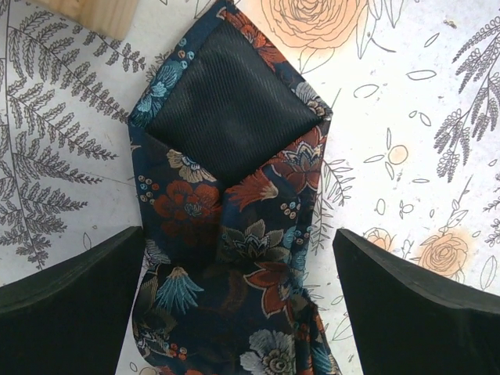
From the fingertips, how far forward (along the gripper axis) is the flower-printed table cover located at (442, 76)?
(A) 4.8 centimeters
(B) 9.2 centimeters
(A) 4.8 centimeters
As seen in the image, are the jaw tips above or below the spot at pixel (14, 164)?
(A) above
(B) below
(B) below
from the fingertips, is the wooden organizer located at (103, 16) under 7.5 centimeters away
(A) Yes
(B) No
(B) No
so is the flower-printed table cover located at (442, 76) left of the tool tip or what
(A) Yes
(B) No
(B) No
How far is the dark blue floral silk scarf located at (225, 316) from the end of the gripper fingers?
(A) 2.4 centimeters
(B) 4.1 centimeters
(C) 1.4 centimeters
(B) 4.1 centimeters
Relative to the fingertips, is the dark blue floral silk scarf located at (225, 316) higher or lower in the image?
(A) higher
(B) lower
(B) lower
